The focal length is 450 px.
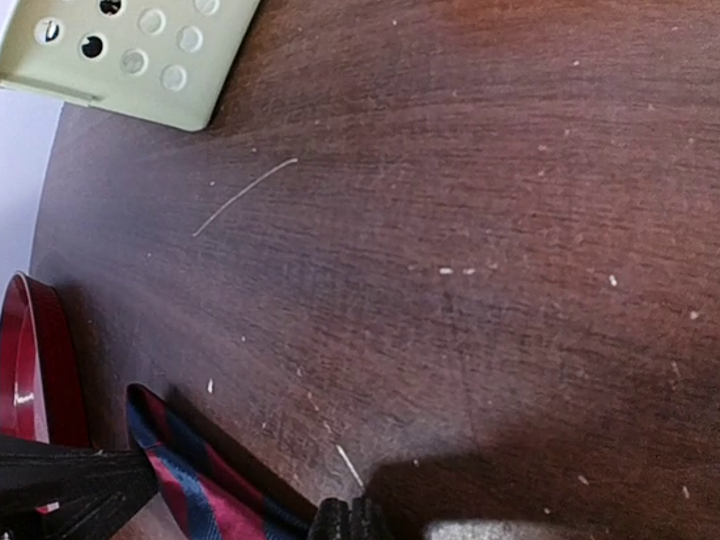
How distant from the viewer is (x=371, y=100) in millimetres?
109

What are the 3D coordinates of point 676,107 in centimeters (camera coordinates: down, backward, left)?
(-3.0, -6.4, -5.8)

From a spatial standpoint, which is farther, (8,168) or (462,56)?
(8,168)

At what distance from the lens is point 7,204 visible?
35.1 centimetres

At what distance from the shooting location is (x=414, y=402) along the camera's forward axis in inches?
3.59

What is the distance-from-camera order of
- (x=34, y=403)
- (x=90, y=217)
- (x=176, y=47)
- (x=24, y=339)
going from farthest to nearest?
(x=24, y=339) → (x=34, y=403) → (x=90, y=217) → (x=176, y=47)

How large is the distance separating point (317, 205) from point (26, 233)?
0.419 meters

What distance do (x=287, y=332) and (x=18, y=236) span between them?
418 millimetres

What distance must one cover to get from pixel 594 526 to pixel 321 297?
8.1 centimetres

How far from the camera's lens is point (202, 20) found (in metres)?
0.130

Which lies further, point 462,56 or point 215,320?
point 215,320

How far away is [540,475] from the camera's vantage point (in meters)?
0.072

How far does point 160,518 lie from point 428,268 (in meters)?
0.154

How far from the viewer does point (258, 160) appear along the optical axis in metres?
0.134

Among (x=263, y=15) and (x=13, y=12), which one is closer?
(x=13, y=12)

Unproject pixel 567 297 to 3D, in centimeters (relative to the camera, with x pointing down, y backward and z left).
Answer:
(0.5, -7.4, -3.8)

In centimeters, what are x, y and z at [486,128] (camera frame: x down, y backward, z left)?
(-3.0, -8.8, -2.7)

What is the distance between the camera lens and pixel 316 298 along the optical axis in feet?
0.367

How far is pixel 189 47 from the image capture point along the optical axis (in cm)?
13.2

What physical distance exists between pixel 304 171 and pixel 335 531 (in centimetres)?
9.0

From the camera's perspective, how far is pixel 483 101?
3.51 inches

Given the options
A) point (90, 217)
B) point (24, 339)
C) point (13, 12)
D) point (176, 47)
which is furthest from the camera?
point (24, 339)

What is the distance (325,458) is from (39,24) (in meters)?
0.144
